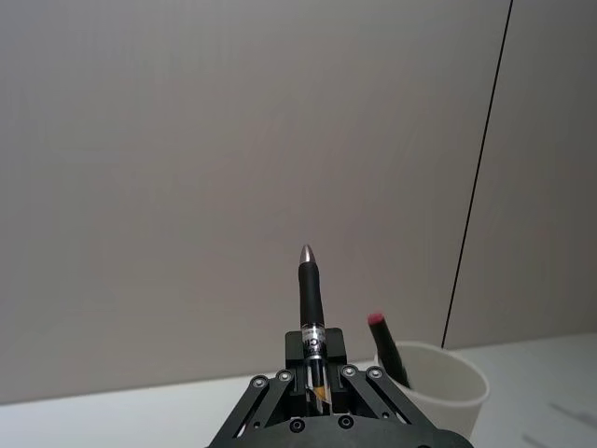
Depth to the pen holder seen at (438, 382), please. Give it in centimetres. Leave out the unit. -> 33.0
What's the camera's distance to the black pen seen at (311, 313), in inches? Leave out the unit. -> 6.6
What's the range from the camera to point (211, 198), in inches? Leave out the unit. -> 15.2
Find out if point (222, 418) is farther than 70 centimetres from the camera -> No
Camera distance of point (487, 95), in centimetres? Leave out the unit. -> 50.3
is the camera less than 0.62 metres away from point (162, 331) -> Yes
